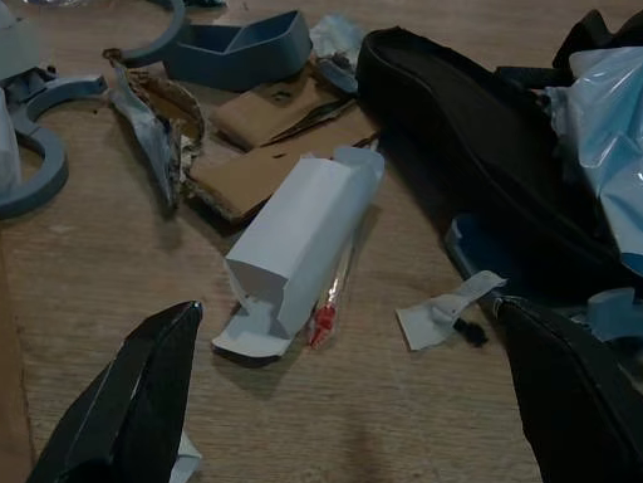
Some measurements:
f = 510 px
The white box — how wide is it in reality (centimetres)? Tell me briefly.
The white box measures 3.9 centimetres across.

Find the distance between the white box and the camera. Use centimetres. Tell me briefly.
Seen from the camera, the white box lies at a depth of 21.0 centimetres.

